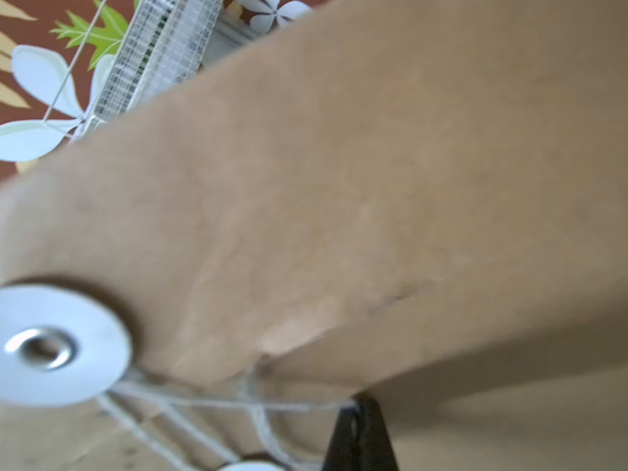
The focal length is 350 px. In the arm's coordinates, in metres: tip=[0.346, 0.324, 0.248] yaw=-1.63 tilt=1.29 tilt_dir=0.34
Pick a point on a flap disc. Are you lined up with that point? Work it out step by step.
Flap disc: pixel (39, 344)
Going straight down, the gripper lands at: (358, 420)
Gap right in the image ≈ -0.003 m
Gap up in the image ≈ 0.006 m
Image right, in the arm's axes = (cos(yaw), sin(yaw)) = (cos(-1.63), sin(-1.63)) = (-0.059, -0.998)
Image up, in the arm's axes = (-sin(yaw), cos(yaw)) = (0.998, -0.059)
Move = gap right × image right + gap up × image up = -0.003 × (-0.059, -0.998) + 0.006 × (0.998, -0.059) = (0.006, 0.003) m
New position = tip + move = (0.346, 0.324) + (0.006, 0.003) = (0.352, 0.327) m
Distance to move = √(0.006² + 0.003²) = 0.007 m
Lined up (within 0.02 m)? 0.007 < 0.02, so yes
